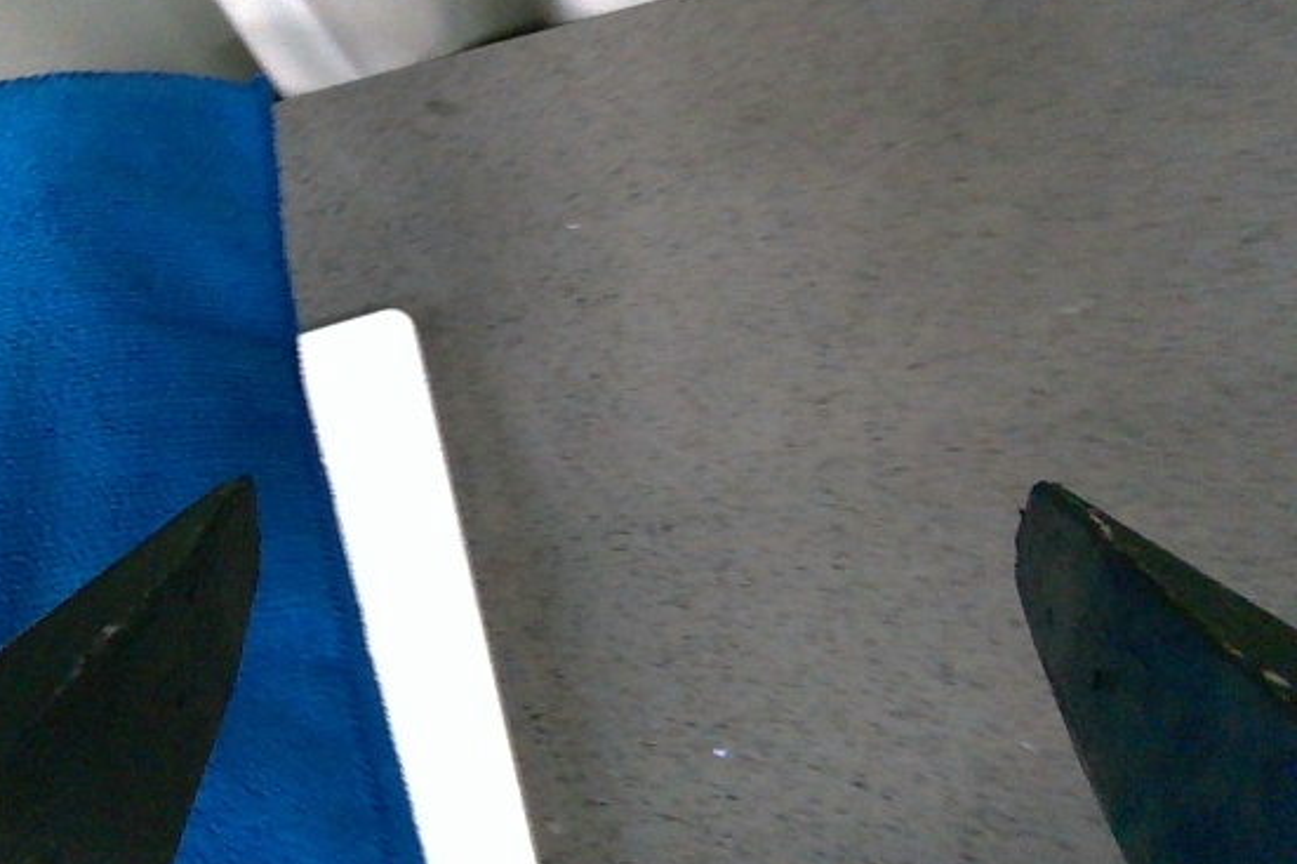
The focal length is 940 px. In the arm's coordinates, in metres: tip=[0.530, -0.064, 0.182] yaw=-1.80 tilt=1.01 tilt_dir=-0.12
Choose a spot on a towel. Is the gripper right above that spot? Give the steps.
Towel: at (97, 318)
Going straight down, the gripper lands at: (678, 716)
Offset right in the picture: about -0.140 m
Offset up in the picture: about 0.081 m
Picture right, in the arm's axes = (cos(yaw), sin(yaw)) = (cos(-1.80), sin(-1.80)) = (-0.227, -0.974)
Picture up, in the arm's axes = (-sin(yaw), cos(yaw)) = (0.974, -0.227)
Move = offset right * picture right + offset up * picture up = -0.140 * (-0.227, -0.974) + 0.081 * (0.974, -0.227) = (0.111, 0.118) m
New position = tip + move = (0.530, -0.064) + (0.111, 0.118) = (0.641, 0.054) m
Length of the move = sqrt(0.111^2 + 0.118^2) = 0.162 m
Lined up (within 0.02 m)? 0.162 >= 0.02, so no
